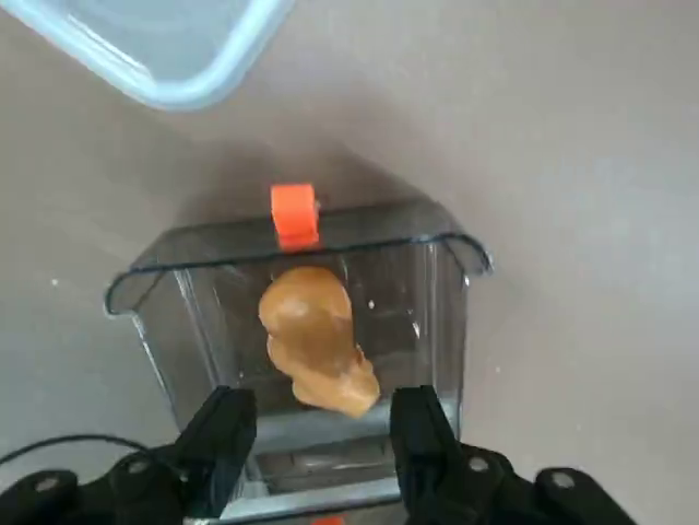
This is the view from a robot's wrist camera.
<question>What's the z-distance of the spot at 421,438 from the camera in centimetres? Reply in plain English.</question>
<answer>10.7 cm or so.</answer>
<question>What's the z-distance of the spot at 154,202 from the camera in centimetres? Reply in plain English.</question>
<answer>17.4 cm or so.</answer>
<question>What's the z-distance of the spot at 656,199 from the camera in centimetres? Reply in plain English.</question>
<answer>18.6 cm or so.</answer>
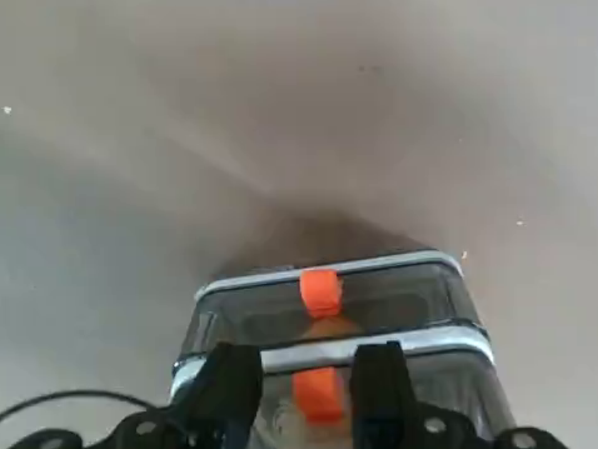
<question>What's the z-distance of the spot at 412,324 from the camera in centimetres? Reply in plain English.</question>
<answer>19.1 cm or so.</answer>
<question>What's the z-distance of the spot at 370,395 from the camera in centimetres? Reply in plain English.</question>
<answer>11.3 cm or so.</answer>
<question>What's the z-distance of the spot at 285,427 from the camera in centimetres? Reply in plain English.</question>
<answer>17.2 cm or so.</answer>
